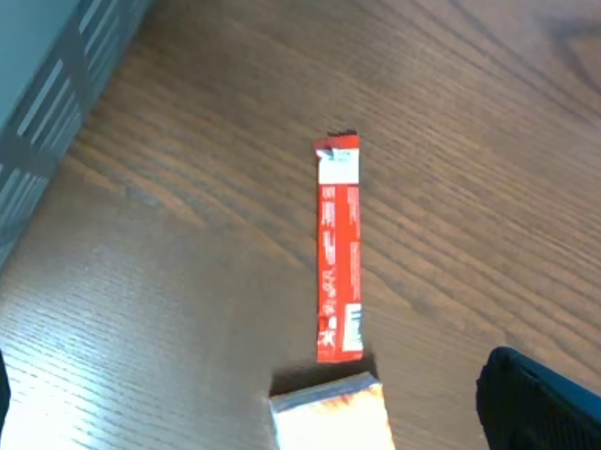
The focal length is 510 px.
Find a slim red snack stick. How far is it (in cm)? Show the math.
Location: (337, 148)
Opposite edges: (338, 136), (339, 361)
Span in pixels = sqrt((339 - 338)**2 + (361 - 136)**2) = 225 px
Actual span ~ 15.7 cm
Distance from the camera = focal length * actual span / span in pixels = 510 * 15.7 / 225 = 35.6 cm
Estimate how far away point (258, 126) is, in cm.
35.8
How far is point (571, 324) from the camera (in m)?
0.39
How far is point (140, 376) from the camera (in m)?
0.34
